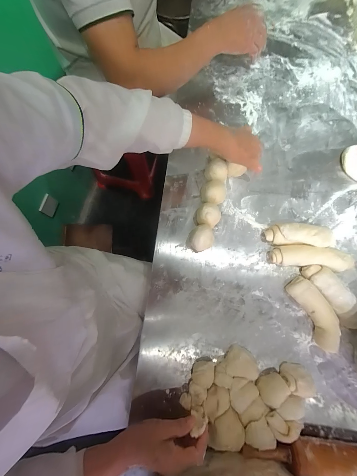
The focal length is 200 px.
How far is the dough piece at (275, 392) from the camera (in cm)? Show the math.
Opposite edges: (260, 375), (280, 405)
True size ≈ 7.3 cm
Size in pixels = √((280 − 260)² + (405 − 375)²) = 36 px
Depth = focal length × true size / size in pixels = 200 × 7.3 / 36 = 40.6 cm
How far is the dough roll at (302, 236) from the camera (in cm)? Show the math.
Opposite edges: (261, 234), (334, 237)
True size ≈ 16.9 cm
Size in pixels = √((334 − 261)² + (237 − 234)²) = 73 px
Depth = focal length × true size / size in pixels = 200 × 16.9 / 73 = 46.3 cm
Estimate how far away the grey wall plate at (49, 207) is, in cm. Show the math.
Opposite edges: (52, 196), (44, 215)
True size ≈ 9.5 cm
Size in pixels = √((52 − 44)² + (215 − 196)²) = 21 px
Depth = focal length × true size / size in pixels = 200 × 9.5 / 21 = 90.5 cm
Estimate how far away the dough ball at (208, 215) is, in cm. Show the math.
Opposite edges: (195, 215), (221, 215)
True size ≈ 5.9 cm
Size in pixels = 221 − 195 = 26 px
Depth = focal length × true size / size in pixels = 200 × 5.9 / 26 = 45.4 cm
